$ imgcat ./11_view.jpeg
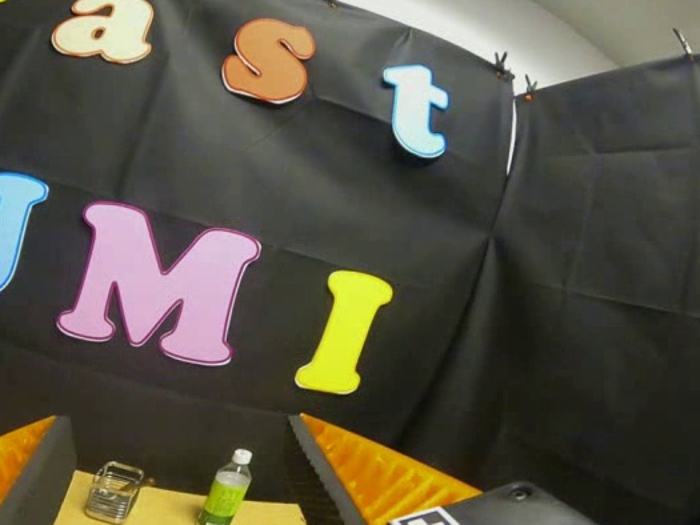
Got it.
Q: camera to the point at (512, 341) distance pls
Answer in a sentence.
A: The point at (512, 341) sits about 96.5 cm away.
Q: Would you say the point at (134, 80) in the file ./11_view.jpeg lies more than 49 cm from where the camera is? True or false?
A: True.
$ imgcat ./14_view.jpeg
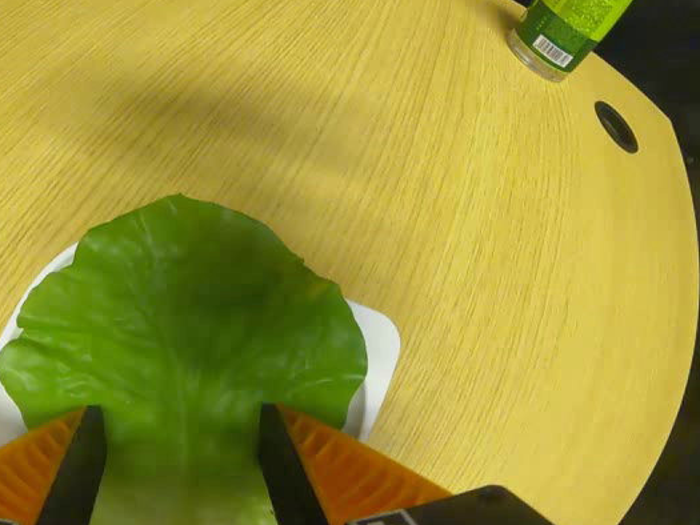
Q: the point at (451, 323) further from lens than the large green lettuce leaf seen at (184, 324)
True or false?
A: True.
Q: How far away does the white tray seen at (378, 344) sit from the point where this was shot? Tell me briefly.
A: 17.5 cm or so.
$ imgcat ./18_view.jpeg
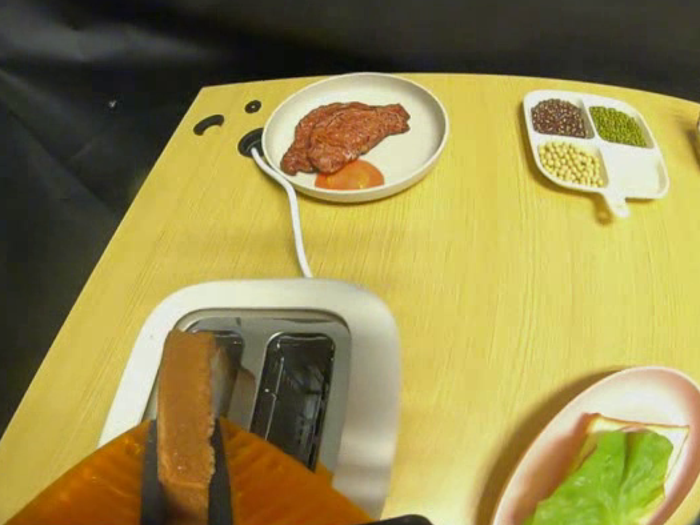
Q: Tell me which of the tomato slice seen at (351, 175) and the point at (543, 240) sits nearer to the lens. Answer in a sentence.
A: Pretty sure it's the point at (543, 240).
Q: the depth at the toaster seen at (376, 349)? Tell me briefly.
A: Roughly 16.1 cm.
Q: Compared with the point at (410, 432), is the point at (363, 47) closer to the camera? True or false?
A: False.
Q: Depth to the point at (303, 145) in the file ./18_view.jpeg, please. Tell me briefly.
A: Around 46.0 cm.
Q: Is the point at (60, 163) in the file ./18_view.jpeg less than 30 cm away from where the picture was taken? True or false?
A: False.
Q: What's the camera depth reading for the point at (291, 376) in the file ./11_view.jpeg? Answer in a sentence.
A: That's 85.9 cm.
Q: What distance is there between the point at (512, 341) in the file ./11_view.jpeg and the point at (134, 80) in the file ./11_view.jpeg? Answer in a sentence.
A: My estimate is 105.2 cm.
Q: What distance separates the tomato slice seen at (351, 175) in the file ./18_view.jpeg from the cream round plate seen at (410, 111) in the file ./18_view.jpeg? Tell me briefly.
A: Close to 12.8 cm.
